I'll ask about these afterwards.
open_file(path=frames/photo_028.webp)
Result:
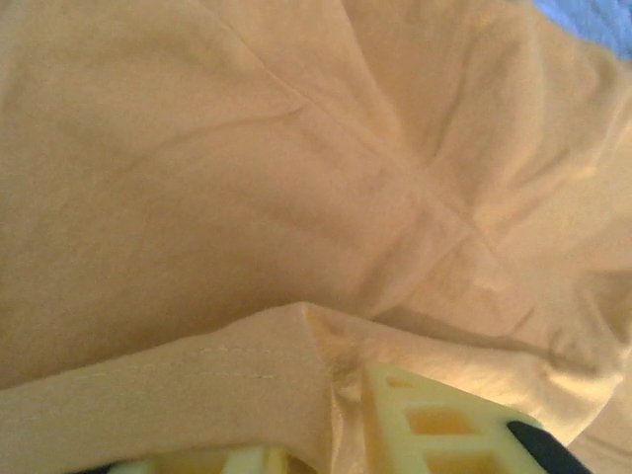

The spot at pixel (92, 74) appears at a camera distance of 9.9 centimetres.
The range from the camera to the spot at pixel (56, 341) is 9.3 centimetres.
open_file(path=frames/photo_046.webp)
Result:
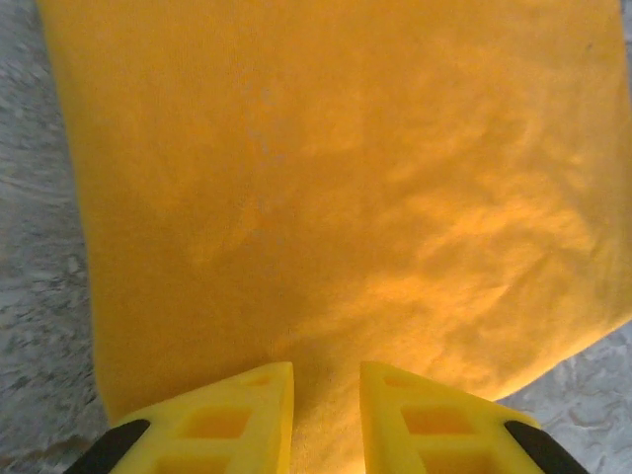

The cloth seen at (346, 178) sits 11.5 centimetres from the camera.
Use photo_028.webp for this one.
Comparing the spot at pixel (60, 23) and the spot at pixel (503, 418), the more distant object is the spot at pixel (60, 23).
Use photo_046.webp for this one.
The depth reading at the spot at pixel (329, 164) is 11.4 centimetres.
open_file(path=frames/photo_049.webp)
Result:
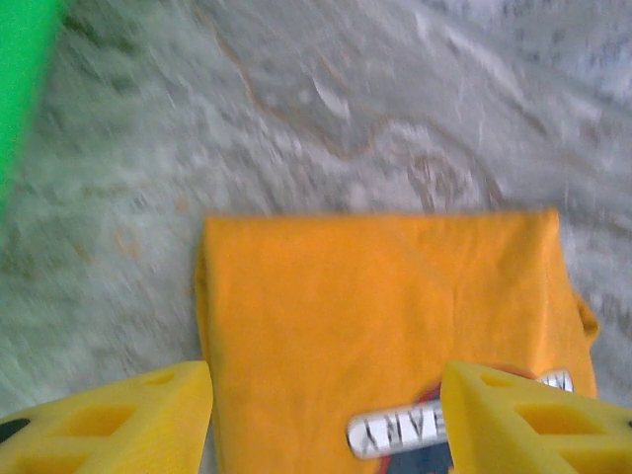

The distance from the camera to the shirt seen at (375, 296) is 21.7 centimetres.
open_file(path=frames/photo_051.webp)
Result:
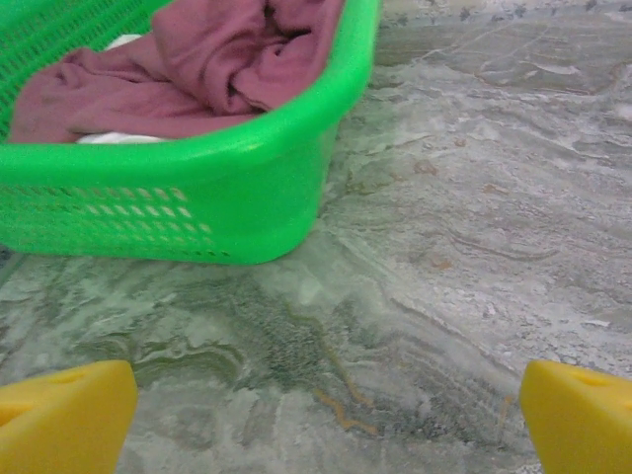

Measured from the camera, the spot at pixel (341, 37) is 14.8 centimetres away.
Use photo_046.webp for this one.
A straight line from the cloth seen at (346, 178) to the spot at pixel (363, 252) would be 2.3 centimetres long.
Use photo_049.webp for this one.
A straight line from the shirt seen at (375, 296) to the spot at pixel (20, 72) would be 17.7 centimetres long.
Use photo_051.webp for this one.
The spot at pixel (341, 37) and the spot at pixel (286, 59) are 7.7 centimetres apart.
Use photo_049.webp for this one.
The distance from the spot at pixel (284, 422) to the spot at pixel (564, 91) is 38.4 centimetres.
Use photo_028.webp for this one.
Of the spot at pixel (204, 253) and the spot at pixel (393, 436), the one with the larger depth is the spot at pixel (204, 253).
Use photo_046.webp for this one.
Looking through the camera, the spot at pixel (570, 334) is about 16.5 centimetres away.
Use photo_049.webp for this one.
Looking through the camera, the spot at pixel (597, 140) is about 37.6 centimetres away.
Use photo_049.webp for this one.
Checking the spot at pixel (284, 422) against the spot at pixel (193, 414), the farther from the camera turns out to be the spot at pixel (284, 422).
